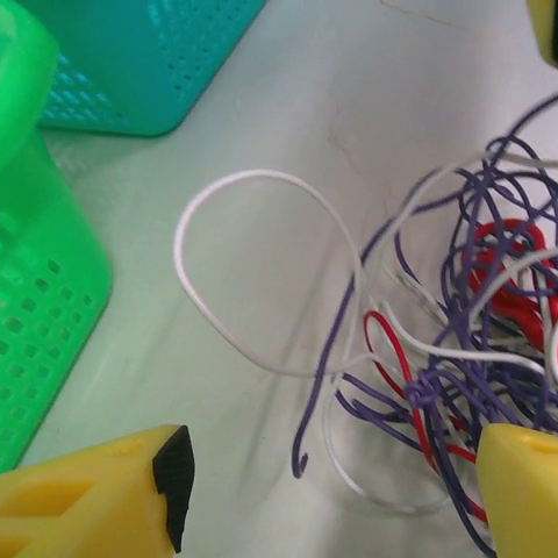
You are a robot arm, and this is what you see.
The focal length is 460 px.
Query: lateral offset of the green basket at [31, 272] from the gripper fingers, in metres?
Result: Maybe 0.091 m to the left.
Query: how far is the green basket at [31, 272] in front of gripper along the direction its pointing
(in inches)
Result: Roughly 2.2 in.
